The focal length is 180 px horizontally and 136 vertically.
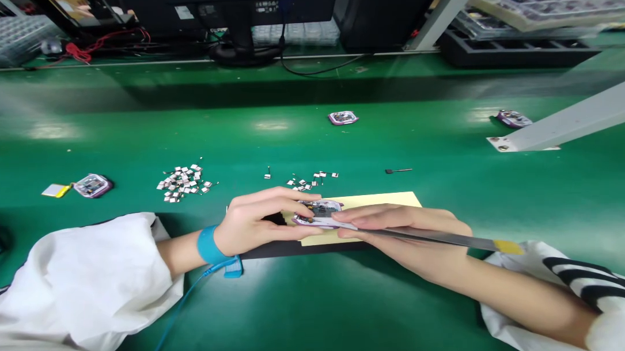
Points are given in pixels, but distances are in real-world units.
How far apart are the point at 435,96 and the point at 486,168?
62.4 centimetres

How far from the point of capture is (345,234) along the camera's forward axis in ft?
0.516

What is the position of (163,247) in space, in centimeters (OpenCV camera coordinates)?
(-15.1, 9.7, 15.9)

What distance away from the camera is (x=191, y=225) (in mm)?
211

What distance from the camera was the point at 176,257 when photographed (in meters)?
0.154

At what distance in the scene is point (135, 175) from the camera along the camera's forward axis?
23.4cm

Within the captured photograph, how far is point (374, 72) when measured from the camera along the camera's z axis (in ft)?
1.601

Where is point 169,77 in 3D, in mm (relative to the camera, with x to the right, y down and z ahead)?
(-471, -432, 495)

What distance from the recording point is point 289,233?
164 millimetres

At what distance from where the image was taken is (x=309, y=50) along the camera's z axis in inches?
20.33

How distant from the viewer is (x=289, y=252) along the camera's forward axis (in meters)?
0.212

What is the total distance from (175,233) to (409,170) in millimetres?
357

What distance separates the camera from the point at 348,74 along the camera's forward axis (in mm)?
454

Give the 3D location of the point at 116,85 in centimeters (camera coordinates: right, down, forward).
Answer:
(-64.0, -39.4, 46.0)
